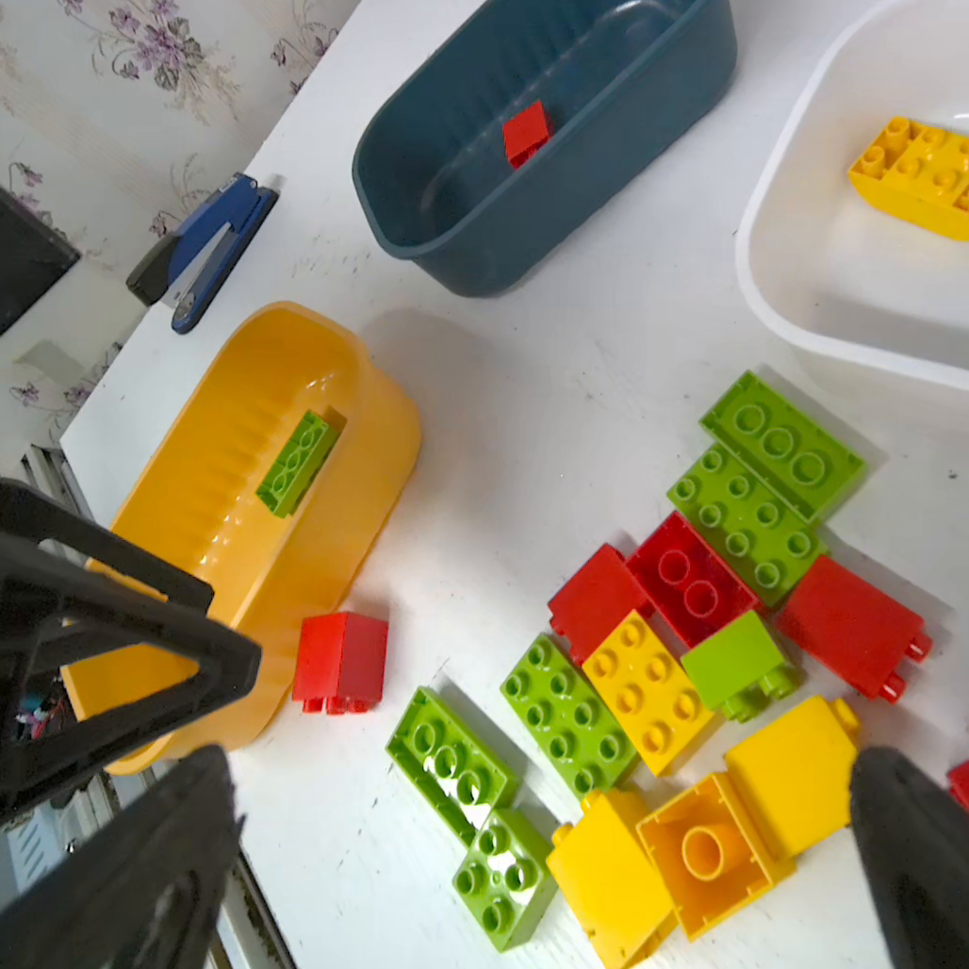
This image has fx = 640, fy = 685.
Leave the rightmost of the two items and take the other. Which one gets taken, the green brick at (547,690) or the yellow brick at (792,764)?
the green brick
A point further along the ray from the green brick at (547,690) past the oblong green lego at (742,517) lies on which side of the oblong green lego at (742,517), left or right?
right
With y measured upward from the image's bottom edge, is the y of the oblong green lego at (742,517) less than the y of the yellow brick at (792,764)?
no
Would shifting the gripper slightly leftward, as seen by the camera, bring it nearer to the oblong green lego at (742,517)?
no
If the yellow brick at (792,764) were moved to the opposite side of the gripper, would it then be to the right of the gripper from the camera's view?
no
